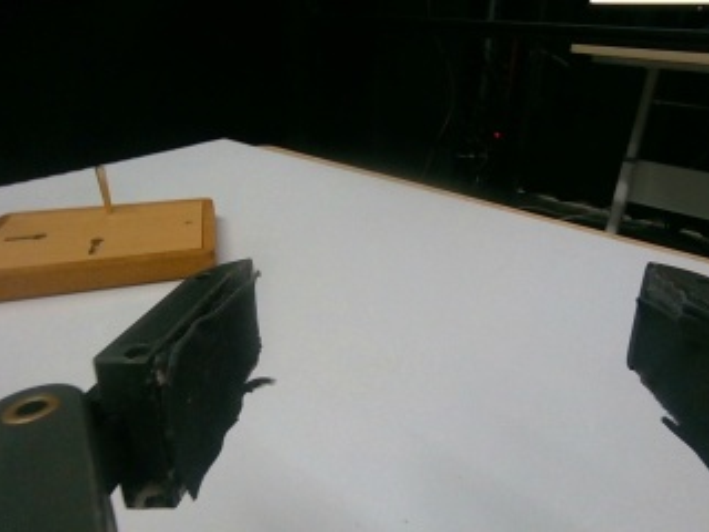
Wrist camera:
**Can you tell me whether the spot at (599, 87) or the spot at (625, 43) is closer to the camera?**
the spot at (625, 43)

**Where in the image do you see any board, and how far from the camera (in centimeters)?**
(83, 244), 38.4 centimetres

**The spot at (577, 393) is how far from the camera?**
26.1 centimetres

